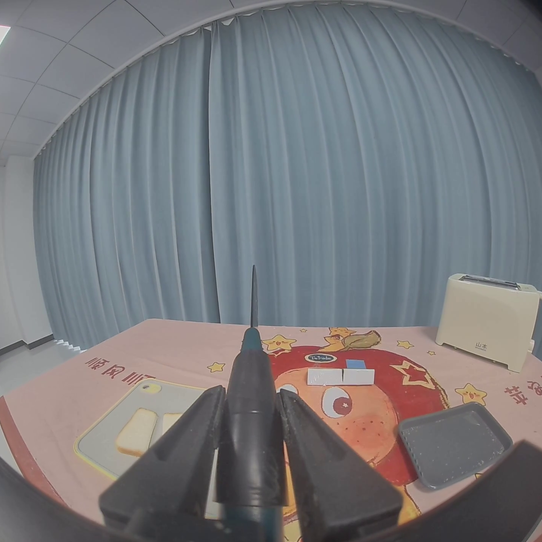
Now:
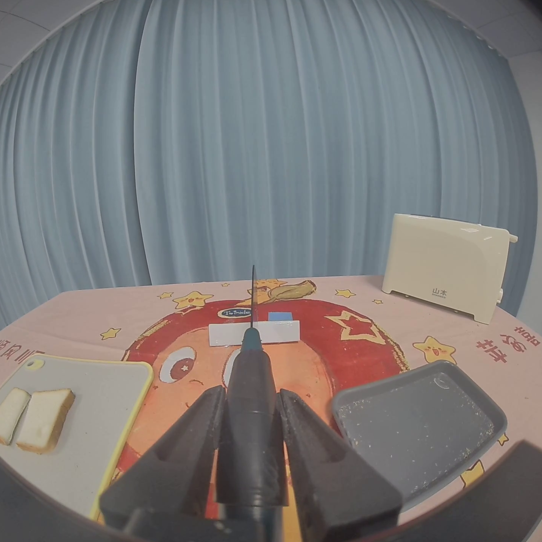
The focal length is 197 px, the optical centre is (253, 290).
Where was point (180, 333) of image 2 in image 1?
[279, 372]
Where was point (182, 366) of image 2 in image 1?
hidden
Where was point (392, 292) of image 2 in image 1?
[443, 344]
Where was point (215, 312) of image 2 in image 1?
[302, 356]
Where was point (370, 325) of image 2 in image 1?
[424, 374]
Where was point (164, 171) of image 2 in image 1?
[238, 216]
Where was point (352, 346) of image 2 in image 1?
[410, 390]
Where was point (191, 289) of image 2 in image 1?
[274, 332]
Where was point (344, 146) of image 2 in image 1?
[401, 196]
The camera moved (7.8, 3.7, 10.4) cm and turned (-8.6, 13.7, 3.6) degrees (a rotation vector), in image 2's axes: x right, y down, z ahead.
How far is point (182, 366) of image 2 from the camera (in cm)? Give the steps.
Same point in image 1: hidden, so can't triangulate
Depth ~ 21.7 cm
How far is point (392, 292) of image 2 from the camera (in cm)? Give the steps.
Same point in image 1: (443, 344)
Lens distortion: too large to triangulate
Depth ~ 36.0 cm
